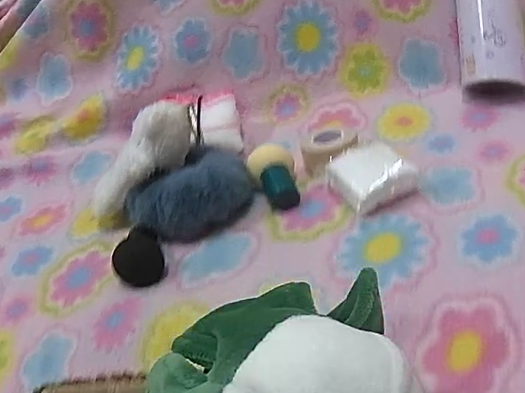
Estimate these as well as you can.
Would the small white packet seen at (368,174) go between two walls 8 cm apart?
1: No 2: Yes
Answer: 2: Yes
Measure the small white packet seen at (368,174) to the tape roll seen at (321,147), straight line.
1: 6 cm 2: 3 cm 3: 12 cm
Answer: 1: 6 cm
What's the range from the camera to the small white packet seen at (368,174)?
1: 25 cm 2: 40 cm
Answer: 2: 40 cm
